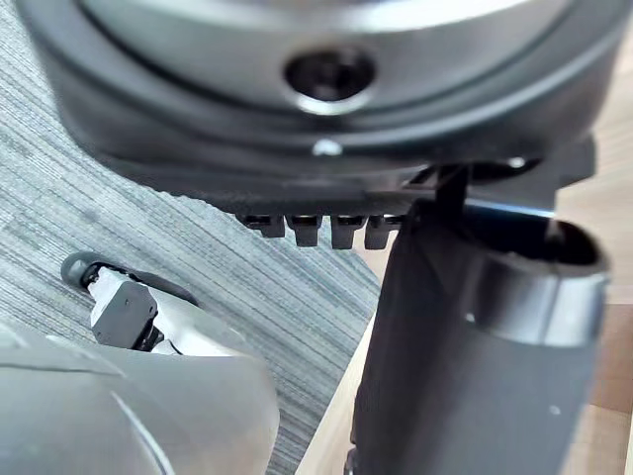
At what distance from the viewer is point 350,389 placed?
2.071 ft

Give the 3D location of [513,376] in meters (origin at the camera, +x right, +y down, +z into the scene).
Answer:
(0.025, 0.017, 0.040)

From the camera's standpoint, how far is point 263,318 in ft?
1.921

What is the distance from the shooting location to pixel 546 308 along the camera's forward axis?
38 millimetres

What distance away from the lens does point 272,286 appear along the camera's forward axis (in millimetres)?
602

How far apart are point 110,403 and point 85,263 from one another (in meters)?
0.450

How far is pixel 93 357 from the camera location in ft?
0.381

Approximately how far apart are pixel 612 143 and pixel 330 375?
0.587m

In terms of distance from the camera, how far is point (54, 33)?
3.8 cm

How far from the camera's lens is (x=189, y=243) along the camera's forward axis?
53.1 centimetres

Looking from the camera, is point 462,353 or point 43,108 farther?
point 43,108

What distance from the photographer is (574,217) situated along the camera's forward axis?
291 mm

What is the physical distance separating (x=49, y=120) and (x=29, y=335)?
522 millimetres

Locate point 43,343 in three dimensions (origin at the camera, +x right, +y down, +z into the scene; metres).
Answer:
(-0.104, 0.032, 0.107)

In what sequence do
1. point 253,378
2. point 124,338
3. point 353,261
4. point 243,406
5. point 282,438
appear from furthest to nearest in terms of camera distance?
point 353,261 > point 282,438 > point 124,338 > point 253,378 > point 243,406

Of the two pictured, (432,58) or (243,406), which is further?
(243,406)

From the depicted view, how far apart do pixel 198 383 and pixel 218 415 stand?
0.74 inches

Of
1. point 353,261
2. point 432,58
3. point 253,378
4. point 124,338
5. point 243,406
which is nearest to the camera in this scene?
point 432,58

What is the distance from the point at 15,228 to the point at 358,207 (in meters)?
0.576

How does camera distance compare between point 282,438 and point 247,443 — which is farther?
point 282,438

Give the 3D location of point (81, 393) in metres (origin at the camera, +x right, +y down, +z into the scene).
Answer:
(-0.078, 0.044, 0.093)

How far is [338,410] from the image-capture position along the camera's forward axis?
61.5 centimetres

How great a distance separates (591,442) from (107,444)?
406mm
